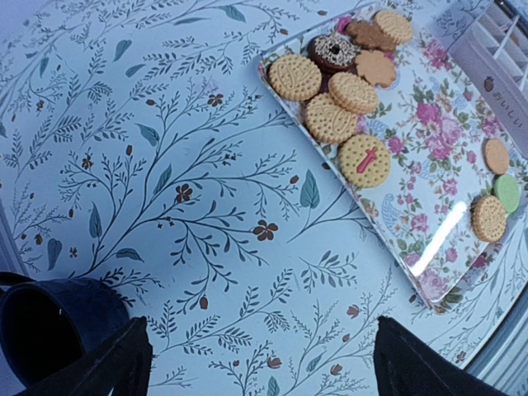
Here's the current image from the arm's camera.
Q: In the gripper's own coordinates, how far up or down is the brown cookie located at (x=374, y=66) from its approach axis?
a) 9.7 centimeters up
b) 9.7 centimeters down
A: a
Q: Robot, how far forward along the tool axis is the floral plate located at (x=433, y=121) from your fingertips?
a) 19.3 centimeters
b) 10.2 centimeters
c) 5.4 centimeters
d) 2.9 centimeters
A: a
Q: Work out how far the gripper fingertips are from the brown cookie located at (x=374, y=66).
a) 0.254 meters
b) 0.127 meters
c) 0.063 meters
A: a
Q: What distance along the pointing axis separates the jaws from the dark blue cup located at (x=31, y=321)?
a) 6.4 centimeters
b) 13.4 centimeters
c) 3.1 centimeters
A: c
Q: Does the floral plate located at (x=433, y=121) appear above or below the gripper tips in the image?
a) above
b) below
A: a
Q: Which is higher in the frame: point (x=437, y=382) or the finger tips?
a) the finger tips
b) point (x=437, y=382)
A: a
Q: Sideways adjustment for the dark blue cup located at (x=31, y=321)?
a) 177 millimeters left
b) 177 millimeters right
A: a
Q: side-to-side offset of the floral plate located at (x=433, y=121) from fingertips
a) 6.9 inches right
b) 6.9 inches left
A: a
